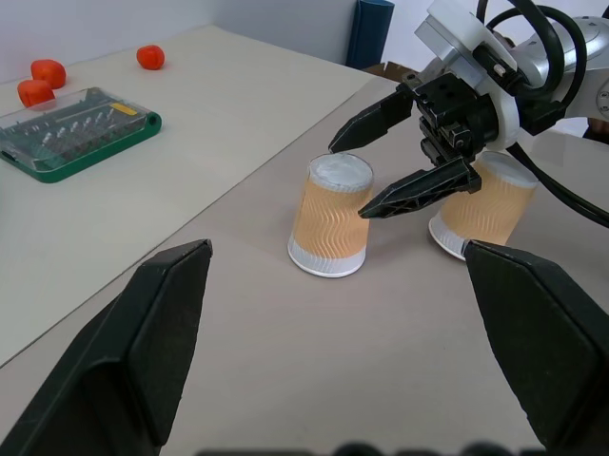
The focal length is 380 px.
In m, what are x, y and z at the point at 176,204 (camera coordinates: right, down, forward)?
(-0.126, -0.025, 0.369)

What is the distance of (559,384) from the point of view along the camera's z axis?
0.215 ft

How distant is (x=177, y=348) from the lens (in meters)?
0.076

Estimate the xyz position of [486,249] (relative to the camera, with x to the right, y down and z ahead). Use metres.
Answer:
(0.044, 0.005, 0.090)

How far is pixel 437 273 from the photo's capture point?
13.16 inches

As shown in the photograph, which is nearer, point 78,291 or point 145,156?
point 78,291

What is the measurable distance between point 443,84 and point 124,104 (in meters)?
0.389

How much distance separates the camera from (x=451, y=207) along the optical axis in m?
0.339

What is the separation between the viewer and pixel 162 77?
2.012ft

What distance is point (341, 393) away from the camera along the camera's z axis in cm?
24.1

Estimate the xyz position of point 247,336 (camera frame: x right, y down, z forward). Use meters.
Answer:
(-0.040, 0.076, 0.266)

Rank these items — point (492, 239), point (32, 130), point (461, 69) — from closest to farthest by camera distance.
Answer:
point (461, 69)
point (492, 239)
point (32, 130)

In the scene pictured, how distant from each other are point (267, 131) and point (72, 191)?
0.244 meters

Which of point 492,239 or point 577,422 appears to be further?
point 492,239

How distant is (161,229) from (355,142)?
190 millimetres

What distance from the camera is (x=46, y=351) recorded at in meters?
0.244

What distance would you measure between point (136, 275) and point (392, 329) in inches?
9.55

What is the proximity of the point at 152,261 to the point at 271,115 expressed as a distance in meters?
0.497

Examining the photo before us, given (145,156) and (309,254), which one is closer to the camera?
(309,254)

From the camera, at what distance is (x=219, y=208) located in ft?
1.220

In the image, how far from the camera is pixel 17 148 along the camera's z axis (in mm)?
377

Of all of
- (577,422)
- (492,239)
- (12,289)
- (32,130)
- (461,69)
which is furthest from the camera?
(32,130)

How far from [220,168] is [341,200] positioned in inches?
7.87
